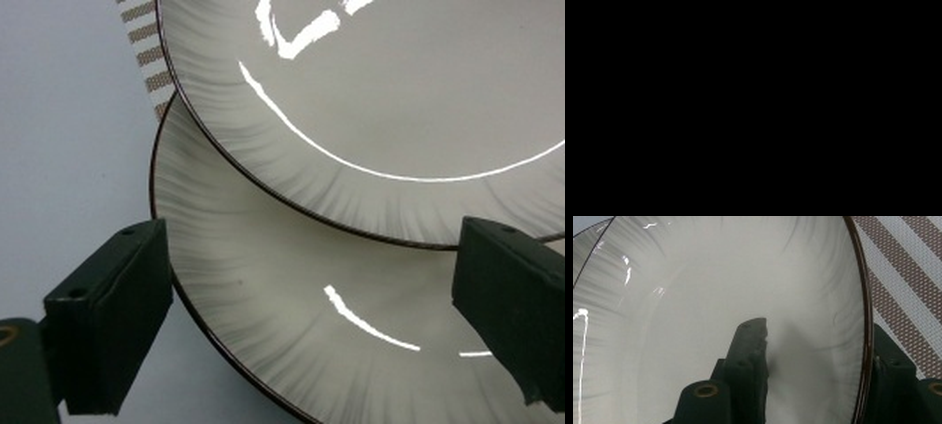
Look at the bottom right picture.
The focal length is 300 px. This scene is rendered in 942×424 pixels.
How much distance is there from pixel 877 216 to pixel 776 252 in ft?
0.266

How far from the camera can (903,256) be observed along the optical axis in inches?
6.51

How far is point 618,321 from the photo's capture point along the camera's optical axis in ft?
0.644

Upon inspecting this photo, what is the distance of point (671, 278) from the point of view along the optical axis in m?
0.191

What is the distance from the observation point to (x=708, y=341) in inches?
6.76

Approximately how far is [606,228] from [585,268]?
2.7 centimetres

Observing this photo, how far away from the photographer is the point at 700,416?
64 mm

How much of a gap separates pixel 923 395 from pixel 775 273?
9.3 centimetres

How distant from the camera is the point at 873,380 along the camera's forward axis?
0.243 ft

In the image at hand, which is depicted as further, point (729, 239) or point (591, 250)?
point (591, 250)

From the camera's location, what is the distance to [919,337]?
0.150 metres

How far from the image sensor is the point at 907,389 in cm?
7.0

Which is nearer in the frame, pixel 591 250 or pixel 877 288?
pixel 877 288

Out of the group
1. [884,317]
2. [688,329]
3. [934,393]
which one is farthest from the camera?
[688,329]

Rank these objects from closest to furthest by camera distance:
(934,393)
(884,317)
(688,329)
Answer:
(934,393)
(884,317)
(688,329)

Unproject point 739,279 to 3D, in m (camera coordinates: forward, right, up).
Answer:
(0.164, -0.009, 0.022)

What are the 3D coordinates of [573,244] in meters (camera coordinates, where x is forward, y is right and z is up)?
(0.200, -0.119, 0.049)

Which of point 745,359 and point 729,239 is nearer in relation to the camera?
point 745,359

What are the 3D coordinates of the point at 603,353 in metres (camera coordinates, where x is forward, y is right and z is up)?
(0.193, -0.097, -0.022)

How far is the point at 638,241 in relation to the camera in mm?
188

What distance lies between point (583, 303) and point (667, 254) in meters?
0.060

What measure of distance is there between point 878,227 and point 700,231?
107 millimetres

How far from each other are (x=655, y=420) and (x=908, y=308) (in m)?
0.158
